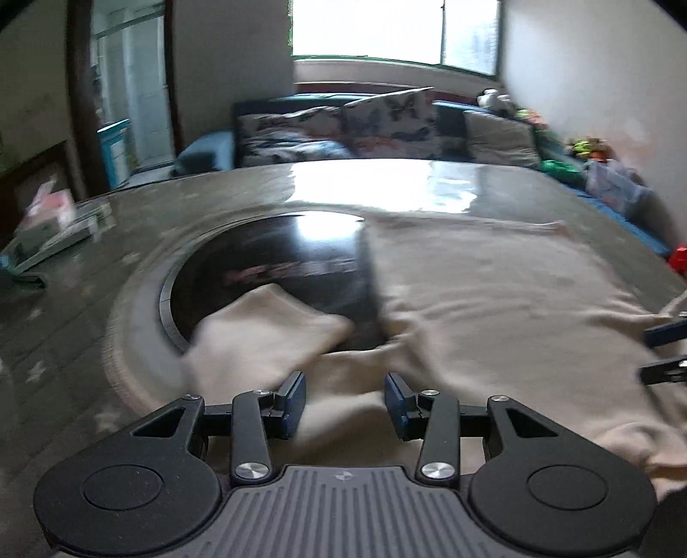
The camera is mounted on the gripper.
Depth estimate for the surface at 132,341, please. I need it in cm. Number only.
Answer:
20.1
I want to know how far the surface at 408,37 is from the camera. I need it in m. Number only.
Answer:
2.069
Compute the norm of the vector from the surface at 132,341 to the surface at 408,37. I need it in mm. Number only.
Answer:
3129
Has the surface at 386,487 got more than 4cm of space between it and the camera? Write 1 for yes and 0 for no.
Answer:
1
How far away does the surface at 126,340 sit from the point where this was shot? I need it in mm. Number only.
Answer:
201
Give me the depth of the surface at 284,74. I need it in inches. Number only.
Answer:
63.2
